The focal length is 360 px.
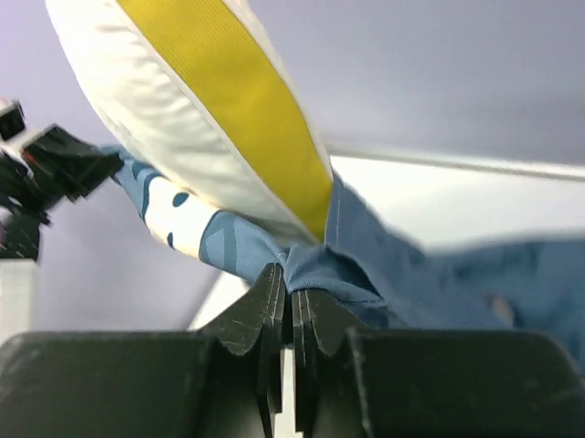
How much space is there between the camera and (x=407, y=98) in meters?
0.647

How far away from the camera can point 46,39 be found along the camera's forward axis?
708mm

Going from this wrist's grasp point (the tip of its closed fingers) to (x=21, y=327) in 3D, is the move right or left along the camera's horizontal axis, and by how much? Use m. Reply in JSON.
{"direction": "left", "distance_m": 0.431}

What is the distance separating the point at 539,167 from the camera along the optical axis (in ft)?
2.004

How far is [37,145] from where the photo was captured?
19.09 inches

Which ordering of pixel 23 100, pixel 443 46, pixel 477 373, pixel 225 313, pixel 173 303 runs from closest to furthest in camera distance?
pixel 477 373 → pixel 225 313 → pixel 443 46 → pixel 23 100 → pixel 173 303

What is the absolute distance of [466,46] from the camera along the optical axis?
0.478 m

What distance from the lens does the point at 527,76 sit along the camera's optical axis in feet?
1.533

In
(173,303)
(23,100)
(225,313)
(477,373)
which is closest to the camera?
(477,373)

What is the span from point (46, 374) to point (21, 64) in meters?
0.895

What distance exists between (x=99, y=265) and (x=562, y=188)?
1.005 m

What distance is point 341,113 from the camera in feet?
2.733

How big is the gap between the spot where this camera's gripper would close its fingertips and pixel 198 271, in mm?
981

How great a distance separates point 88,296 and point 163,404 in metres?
1.040

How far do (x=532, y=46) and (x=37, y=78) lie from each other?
0.853 m

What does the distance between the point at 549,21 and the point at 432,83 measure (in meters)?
0.195

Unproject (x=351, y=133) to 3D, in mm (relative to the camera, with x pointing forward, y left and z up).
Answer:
(899, -152, 210)

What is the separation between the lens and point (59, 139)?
50.4 cm

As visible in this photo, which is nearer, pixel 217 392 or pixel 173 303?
pixel 217 392

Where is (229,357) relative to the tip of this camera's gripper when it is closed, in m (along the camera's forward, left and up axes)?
(-0.107, 0.004, 0.002)

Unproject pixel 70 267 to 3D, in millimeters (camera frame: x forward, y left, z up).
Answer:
(878, 541, -124)

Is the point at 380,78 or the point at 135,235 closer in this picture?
the point at 380,78

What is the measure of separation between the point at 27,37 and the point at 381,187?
0.789 meters

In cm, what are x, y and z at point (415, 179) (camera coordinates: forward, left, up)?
(78.6, -27.3, 8.4)

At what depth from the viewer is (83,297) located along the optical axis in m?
0.911

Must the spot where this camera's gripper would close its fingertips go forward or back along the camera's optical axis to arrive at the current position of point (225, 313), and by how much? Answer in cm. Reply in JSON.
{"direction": "back", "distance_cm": 6.2}
